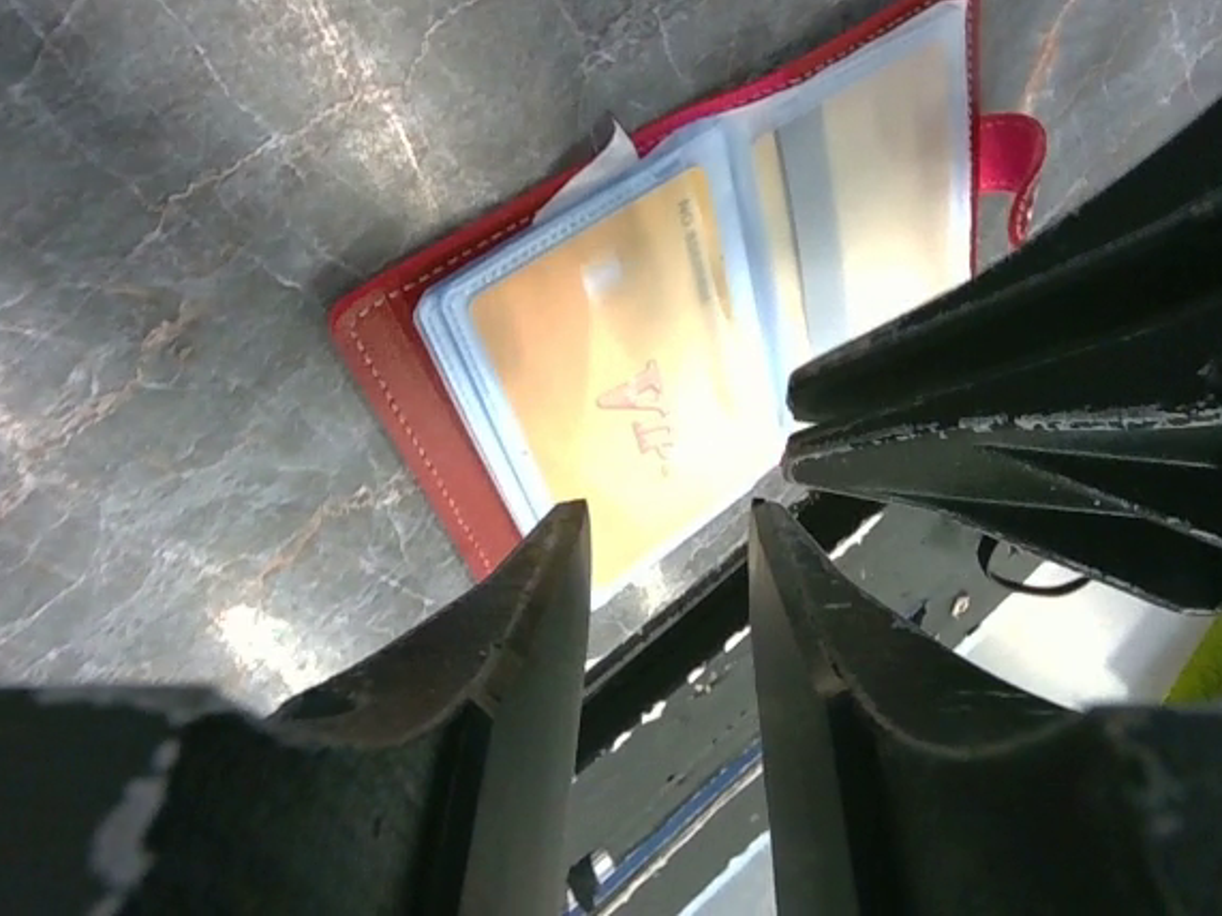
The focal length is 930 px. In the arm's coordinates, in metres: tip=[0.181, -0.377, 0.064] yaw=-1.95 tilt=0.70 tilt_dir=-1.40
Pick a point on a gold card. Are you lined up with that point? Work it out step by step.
Gold card: at (623, 358)
Where the gripper would land if it went straight down: (533, 403)
Offset right in the image ≈ 0.021 m
Offset up in the image ≈ 0.004 m
Image right, in the arm's axes = (cos(yaw), sin(yaw)) = (cos(-1.95), sin(-1.95)) = (-0.370, -0.929)
Image up, in the arm's axes = (-sin(yaw), cos(yaw)) = (0.929, -0.370)
Move = offset right × image right + offset up × image up = 0.021 × (-0.370, -0.929) + 0.004 × (0.929, -0.370) = (-0.004, -0.021) m
Goal = tip + move = (0.181, -0.377) + (-0.004, -0.021) = (0.177, -0.398) m
Length of the move = √((-0.004)² + (-0.021)²) = 0.021 m
Lined up (within 0.02 m)? 0.021 ≥ 0.02, so no
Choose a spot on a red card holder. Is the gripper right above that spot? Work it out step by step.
Red card holder: at (373, 315)
Where the gripper would land if it went straight down: (533, 403)
Offset right in the image ≈ -0.026 m
Offset up in the image ≈ 0.024 m
Image right, in the arm's axes = (cos(yaw), sin(yaw)) = (cos(-1.95), sin(-1.95)) = (-0.370, -0.929)
Image up, in the arm's axes = (-sin(yaw), cos(yaw)) = (0.929, -0.370)
Move = offset right × image right + offset up × image up = -0.026 × (-0.370, -0.929) + 0.024 × (0.929, -0.370) = (0.032, 0.015) m
Goal = tip + move = (0.181, -0.377) + (0.032, 0.015) = (0.213, -0.362) m
Length of the move = √(0.032² + 0.015²) = 0.035 m
Lined up (within 0.02 m)? 0.035 ≥ 0.02, so no
